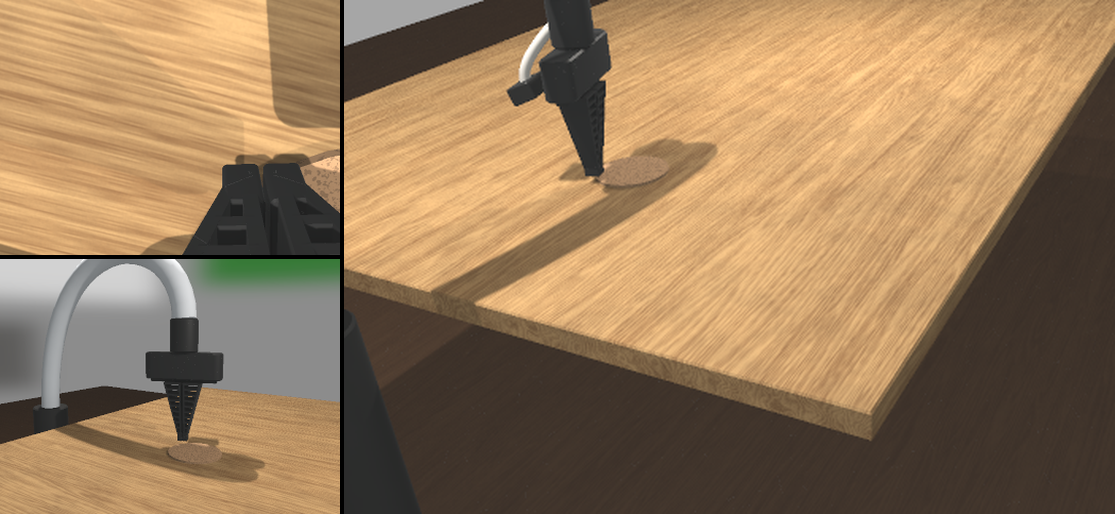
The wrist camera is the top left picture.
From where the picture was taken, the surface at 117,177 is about 13.4 cm away.
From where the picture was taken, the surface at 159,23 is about 11.8 cm away.
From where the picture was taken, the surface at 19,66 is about 12.5 cm away.
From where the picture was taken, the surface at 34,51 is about 12.3 cm away.
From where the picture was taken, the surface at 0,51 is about 12.4 cm away.
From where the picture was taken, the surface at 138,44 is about 12.1 cm away.
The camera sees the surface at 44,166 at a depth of 13.4 cm.
